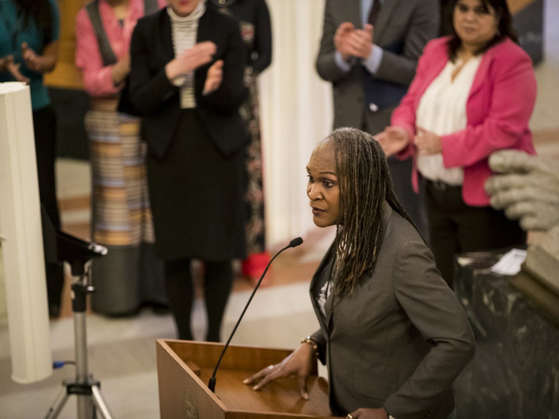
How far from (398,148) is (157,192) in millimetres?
1156

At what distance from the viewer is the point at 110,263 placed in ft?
27.1

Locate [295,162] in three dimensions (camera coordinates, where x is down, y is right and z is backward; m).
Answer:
(-0.29, 0.10, -10.16)

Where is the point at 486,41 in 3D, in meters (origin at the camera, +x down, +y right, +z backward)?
(-0.61, 0.74, -5.89)

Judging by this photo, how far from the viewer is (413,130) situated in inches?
250

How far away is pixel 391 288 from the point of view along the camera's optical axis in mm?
3464

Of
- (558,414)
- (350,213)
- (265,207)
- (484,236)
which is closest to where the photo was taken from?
(350,213)

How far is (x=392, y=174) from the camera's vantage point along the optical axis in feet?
23.9

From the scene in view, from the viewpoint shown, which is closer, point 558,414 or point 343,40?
point 558,414

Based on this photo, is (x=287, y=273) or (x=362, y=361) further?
(x=287, y=273)

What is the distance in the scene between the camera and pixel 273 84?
9.84 metres

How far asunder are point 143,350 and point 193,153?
1358 millimetres

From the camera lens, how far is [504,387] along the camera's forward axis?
5.56 meters

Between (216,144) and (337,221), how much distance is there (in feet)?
10.2

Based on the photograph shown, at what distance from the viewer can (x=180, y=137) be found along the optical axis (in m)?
6.66

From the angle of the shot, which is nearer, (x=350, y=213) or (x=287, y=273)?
(x=350, y=213)

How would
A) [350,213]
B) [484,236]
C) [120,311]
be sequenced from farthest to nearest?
[120,311], [484,236], [350,213]

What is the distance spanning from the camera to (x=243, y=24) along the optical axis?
8.33 m

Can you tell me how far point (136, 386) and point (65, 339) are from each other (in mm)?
1094

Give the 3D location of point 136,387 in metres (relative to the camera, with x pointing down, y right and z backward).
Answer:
(0.75, -0.61, -6.93)

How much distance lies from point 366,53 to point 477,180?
104 centimetres

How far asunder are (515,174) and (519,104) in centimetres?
27

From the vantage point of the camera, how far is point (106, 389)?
692 cm
